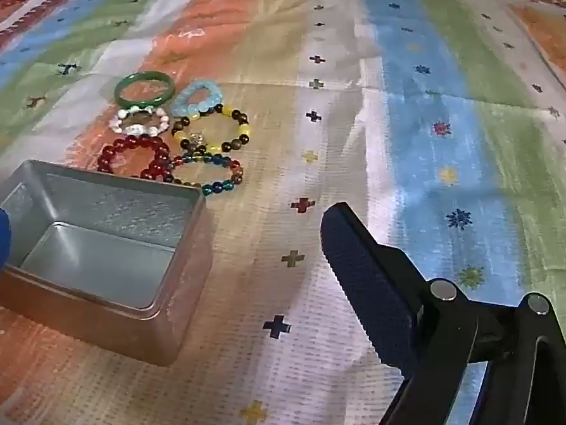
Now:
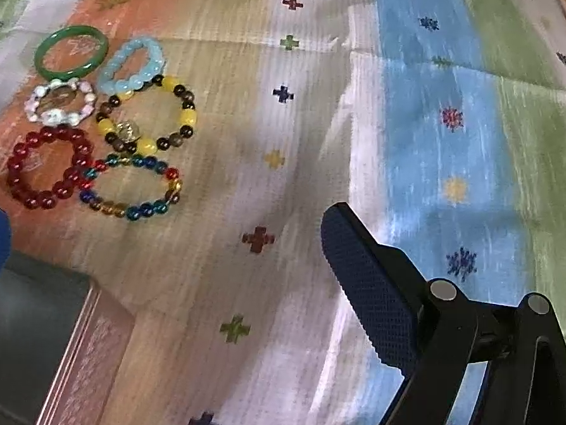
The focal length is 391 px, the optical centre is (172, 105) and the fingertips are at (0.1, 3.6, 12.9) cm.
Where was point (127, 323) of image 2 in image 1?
[207, 262]
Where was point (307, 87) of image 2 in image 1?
[331, 112]
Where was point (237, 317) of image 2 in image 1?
[294, 251]
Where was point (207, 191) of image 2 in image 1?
[262, 176]
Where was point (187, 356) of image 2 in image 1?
[256, 282]
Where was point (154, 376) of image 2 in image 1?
[231, 298]
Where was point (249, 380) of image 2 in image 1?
[308, 290]
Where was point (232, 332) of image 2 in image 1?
[290, 260]
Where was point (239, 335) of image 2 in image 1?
[297, 261]
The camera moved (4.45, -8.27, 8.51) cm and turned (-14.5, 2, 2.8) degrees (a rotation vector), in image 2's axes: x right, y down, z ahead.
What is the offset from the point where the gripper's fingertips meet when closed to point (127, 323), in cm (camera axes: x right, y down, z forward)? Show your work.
Same point in image 1: (207, 262)
Lens distortion: too large to triangulate
Estimated depth ≈ 18.8 cm
Right of the camera ≈ -2.4 cm
Down from the camera ≈ 11.9 cm
From the fingertips = (right, down, depth) - fingertips = (-2.4, 11.9, 18.8) - (0.1, 3.6, 12.9) = (-2.5, 8.3, 5.9) cm
Would closing now pinch that exact spot? no
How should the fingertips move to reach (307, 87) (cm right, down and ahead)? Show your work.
Same point in image 1: (331, 112)
Lens distortion: small
Without the rotation = (331, 112) rotated by (14.5, -2, -2.8) degrees = (318, 4)
Shift in y = 4 - 87 = -83 px
Pixels from centre = 4 - 105 = -101 px
Depth = (focal length * move down - pixels from centre * move ahead) / shift = (391 * (-8.27) - (-101) * 8.51) / (-83) = (-3233.57 - (-859.51)) / (-83) = -2374.06 / (-83) = 28.6 cm
Right of the camera ≈ 10.4 cm
Down from the camera ≈ -1.4 cm
From the fingertips = (right, down, depth) - fingertips = (10.4, -1.4, 28.6) - (0.1, 3.6, 12.9) = (10.3, -5.0, 15.7) cm
Would closing now pinch that exact spot? no
